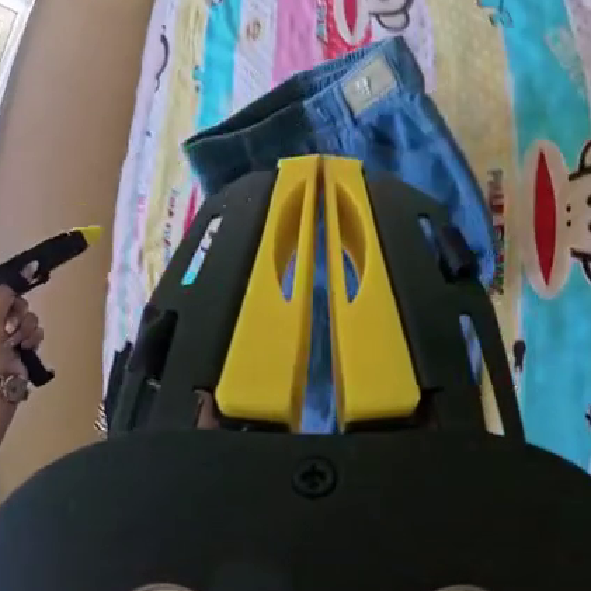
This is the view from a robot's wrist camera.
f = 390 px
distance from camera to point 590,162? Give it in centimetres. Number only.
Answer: 45.1
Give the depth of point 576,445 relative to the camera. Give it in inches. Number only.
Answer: 19.6
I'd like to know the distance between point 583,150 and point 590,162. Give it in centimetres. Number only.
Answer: 2.0
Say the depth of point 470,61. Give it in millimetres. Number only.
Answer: 518
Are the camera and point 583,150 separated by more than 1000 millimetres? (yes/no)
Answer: No.
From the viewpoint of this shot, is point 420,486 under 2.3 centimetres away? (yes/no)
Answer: No.
